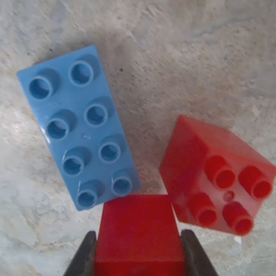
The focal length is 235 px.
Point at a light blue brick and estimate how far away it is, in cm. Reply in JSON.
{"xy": [77, 125], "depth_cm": 9.4}
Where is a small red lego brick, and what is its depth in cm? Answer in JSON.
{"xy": [137, 222], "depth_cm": 9.4}
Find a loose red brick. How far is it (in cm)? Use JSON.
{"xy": [216, 175], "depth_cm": 8.4}
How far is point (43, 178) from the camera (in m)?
0.12
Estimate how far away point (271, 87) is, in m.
0.12
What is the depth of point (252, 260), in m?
0.16
